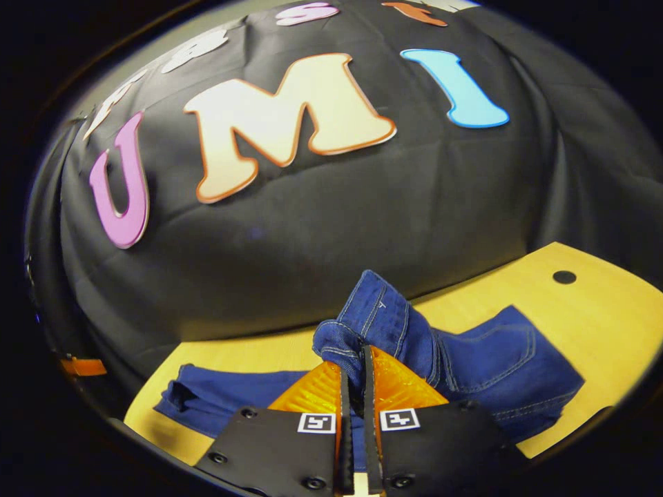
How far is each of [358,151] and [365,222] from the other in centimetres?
17.0

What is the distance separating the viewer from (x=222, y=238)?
1.540 feet

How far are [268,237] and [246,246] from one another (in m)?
0.061

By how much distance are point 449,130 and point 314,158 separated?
31.7 cm

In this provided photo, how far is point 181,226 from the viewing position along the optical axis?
46.2 cm

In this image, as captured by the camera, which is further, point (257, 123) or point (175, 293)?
point (175, 293)

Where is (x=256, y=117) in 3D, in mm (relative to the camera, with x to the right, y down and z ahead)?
(-175, -327, 384)

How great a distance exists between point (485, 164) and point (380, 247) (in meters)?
0.357

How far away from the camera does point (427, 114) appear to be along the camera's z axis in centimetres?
37.2

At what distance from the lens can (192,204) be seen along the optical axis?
443 millimetres

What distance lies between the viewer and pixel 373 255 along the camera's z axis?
481 millimetres

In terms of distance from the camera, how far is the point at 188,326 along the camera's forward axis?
0.611 metres

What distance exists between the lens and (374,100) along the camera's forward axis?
36.5 centimetres

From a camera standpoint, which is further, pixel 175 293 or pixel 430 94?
pixel 175 293

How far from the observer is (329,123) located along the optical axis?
388mm

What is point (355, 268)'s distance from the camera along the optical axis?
495 mm

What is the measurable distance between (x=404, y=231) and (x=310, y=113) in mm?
358

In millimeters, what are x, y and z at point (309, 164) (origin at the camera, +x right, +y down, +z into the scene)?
(-48, -192, 417)

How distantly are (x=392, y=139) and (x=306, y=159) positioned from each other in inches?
7.28

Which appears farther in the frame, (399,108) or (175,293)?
(175,293)

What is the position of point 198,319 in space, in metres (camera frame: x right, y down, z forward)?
(-0.442, 0.256, 0.588)
